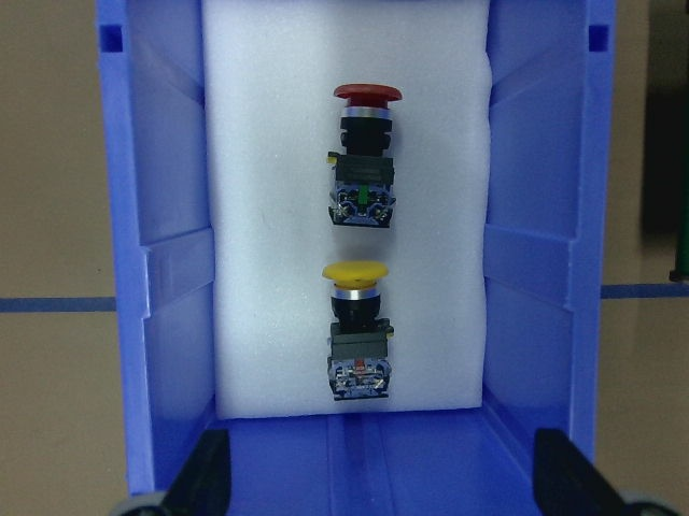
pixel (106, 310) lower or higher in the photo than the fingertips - Higher
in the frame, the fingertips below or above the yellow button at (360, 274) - Below
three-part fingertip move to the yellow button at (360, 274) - Left: 0.6 centimetres / up: 3.5 centimetres / forward: 12.6 centimetres
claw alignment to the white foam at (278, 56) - Left: 5.4 centimetres / up: 16.1 centimetres
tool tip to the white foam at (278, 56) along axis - 15.2 centimetres
